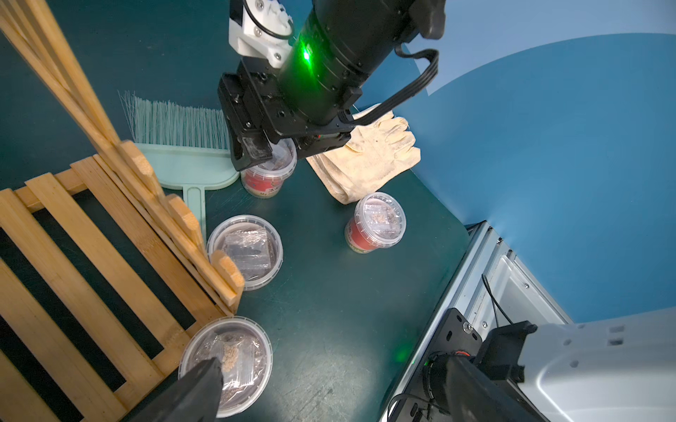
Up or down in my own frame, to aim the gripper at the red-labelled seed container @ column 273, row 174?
up
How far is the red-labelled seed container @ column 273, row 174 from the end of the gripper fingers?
189 mm
